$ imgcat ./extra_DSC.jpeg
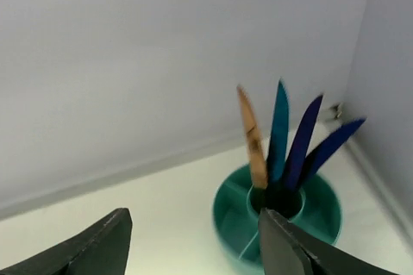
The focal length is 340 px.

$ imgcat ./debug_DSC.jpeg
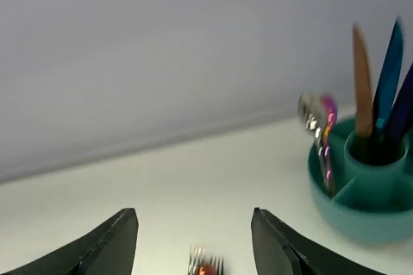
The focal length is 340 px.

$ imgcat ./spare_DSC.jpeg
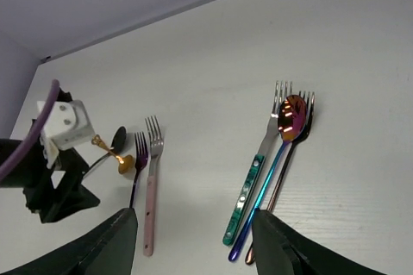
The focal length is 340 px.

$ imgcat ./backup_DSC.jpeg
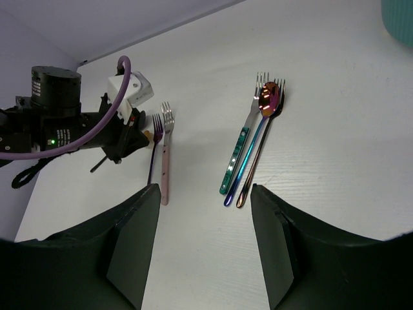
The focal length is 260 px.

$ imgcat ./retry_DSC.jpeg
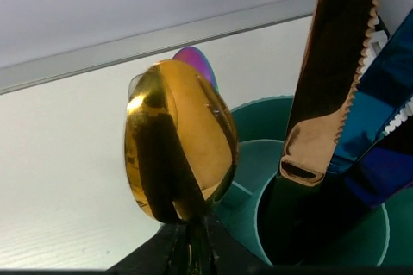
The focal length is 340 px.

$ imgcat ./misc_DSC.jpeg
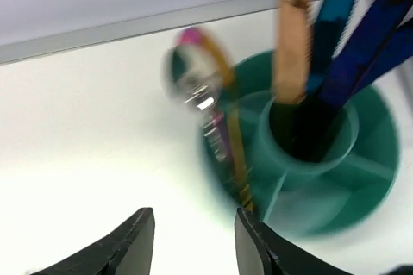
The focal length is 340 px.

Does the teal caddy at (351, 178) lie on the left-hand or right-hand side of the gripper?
Right.
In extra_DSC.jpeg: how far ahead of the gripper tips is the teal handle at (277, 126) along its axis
Approx. 18.0 cm.
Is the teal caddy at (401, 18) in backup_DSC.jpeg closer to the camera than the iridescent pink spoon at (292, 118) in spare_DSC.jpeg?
Yep.
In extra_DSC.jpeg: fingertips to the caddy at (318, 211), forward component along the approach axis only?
Approx. 15.5 cm.
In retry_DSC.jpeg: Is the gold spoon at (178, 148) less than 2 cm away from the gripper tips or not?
Nope.
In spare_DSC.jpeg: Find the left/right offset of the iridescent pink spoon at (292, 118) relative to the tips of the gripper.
Right 11.4 cm.
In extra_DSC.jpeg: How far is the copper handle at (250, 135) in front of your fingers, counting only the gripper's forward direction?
Approx. 17.0 cm.
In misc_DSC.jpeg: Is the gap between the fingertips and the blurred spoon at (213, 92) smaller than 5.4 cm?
Nope.
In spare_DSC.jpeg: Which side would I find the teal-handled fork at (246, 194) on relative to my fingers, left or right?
Right.
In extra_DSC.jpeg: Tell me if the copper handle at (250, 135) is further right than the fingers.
Yep.
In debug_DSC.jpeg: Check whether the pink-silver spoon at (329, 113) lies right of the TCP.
Yep.
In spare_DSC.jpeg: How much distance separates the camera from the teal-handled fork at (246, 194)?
Approx. 40.3 cm.
